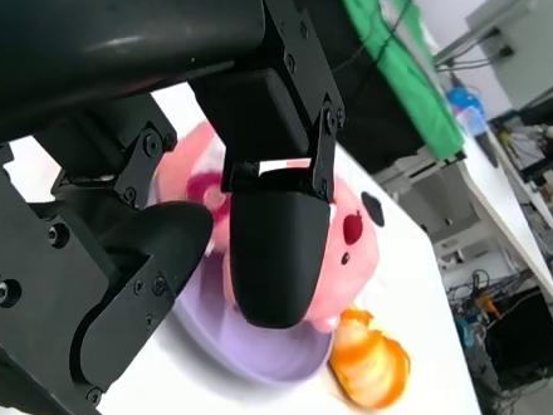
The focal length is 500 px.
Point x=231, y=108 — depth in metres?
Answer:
0.121 m.
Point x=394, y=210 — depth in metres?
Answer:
0.798 m.
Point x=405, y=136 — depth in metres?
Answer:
1.057 m.
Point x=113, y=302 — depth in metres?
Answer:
0.094 m.
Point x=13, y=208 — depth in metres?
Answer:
0.077 m.
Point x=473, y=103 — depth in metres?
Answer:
1.443 m.
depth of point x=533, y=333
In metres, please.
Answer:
It's about 2.747 m away.
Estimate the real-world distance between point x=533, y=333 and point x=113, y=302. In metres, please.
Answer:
Estimated: 3.086 m.
